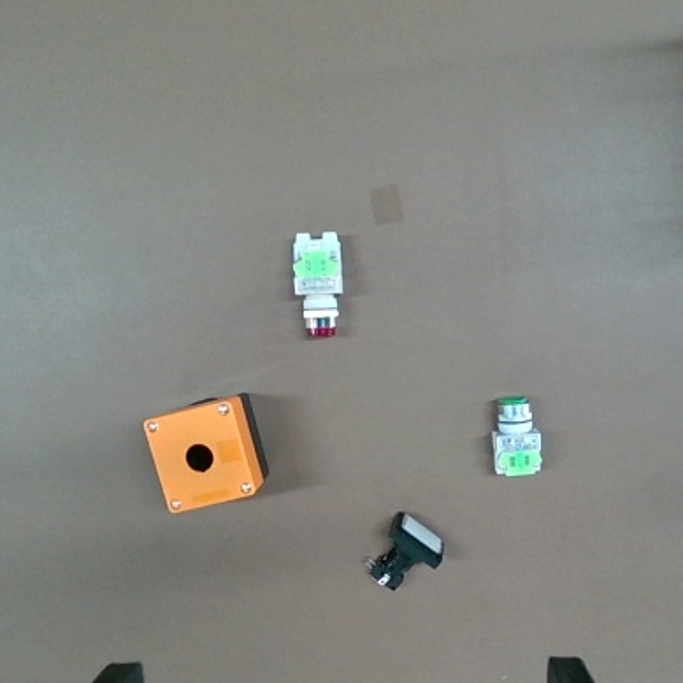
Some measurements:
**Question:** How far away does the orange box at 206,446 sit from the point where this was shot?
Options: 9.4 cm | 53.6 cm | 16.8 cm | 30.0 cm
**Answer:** 53.6 cm

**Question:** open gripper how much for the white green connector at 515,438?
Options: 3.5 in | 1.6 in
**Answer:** 1.6 in

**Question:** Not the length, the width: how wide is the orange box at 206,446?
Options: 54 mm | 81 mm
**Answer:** 81 mm

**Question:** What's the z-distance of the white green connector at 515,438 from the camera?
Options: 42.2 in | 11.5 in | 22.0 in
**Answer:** 22.0 in

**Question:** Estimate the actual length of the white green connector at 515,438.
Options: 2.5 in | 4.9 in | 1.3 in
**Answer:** 2.5 in

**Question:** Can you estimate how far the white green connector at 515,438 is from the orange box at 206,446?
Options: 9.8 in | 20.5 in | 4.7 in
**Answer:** 9.8 in

